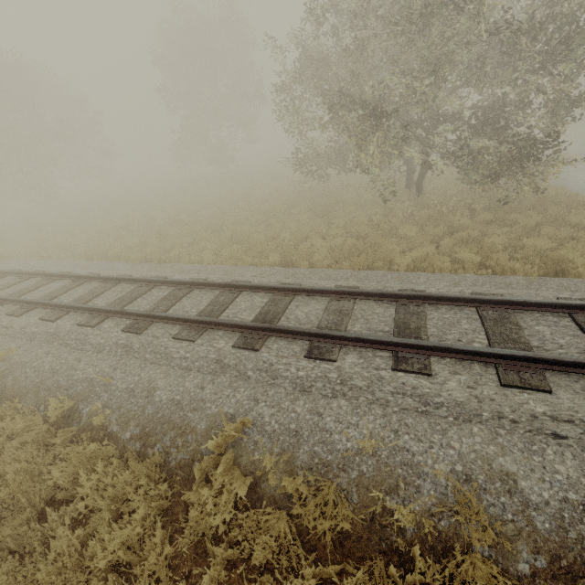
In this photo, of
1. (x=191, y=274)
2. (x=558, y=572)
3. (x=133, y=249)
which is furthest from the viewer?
(x=133, y=249)

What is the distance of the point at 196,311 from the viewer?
6746 mm

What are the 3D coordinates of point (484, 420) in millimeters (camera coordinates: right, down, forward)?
(2431, 1611, 3695)

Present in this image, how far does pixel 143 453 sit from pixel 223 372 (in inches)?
62.4

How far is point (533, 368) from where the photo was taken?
13.4 feet

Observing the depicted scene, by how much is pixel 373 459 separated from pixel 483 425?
4.85 ft

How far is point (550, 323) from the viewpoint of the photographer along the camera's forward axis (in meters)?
4.93

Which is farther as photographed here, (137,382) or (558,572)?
(137,382)

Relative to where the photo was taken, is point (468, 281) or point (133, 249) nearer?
point (468, 281)

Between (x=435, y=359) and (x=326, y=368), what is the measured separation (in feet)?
5.53

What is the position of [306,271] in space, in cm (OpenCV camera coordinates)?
(40, -58, 825)

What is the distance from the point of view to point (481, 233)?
9844mm

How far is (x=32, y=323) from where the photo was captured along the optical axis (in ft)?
23.7

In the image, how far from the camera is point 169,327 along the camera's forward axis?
626 cm

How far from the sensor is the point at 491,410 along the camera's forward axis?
3.73m

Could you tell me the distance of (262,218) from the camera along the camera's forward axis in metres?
14.8

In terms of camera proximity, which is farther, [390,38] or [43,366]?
[390,38]

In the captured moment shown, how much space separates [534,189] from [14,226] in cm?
2994

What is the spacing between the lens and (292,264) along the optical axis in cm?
970

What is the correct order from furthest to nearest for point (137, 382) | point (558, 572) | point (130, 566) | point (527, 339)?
1. point (137, 382)
2. point (527, 339)
3. point (130, 566)
4. point (558, 572)

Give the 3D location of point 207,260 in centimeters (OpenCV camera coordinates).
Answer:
(-297, -109, 1016)
